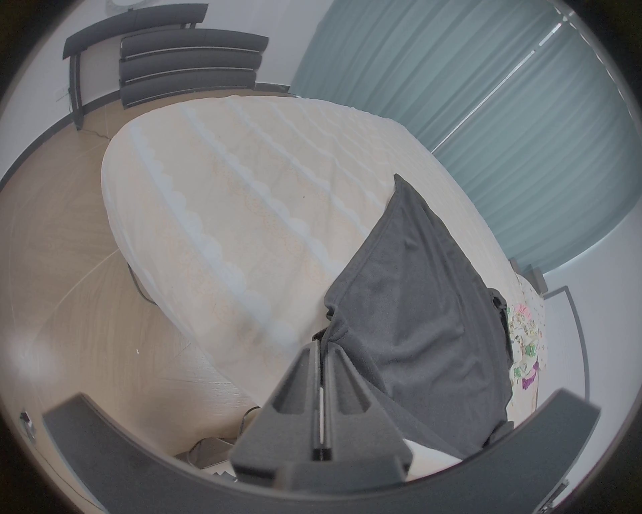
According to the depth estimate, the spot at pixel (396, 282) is 0.172 m from the camera.
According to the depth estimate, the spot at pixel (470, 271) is 0.278 m from the camera.
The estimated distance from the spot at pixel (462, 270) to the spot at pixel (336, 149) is 0.320 m.
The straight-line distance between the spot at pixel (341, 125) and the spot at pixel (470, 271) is 0.438 m.
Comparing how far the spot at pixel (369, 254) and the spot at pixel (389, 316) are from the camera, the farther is the spot at pixel (369, 254).
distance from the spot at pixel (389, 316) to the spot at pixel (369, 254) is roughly 0.066 m
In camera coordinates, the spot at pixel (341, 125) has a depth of 0.361 m.
